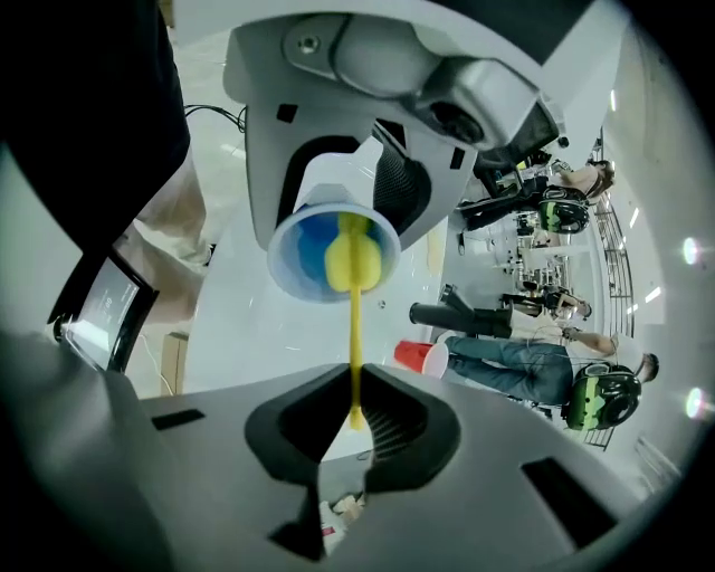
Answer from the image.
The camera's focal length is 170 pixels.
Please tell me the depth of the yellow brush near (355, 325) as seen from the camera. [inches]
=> 4.6 in.
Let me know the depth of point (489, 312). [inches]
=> 8.3 in.
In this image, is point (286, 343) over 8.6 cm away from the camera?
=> Yep.
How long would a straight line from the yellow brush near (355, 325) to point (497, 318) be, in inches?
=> 8.5 in.
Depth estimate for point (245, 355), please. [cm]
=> 18.1 cm.
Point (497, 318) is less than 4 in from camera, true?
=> Nope.
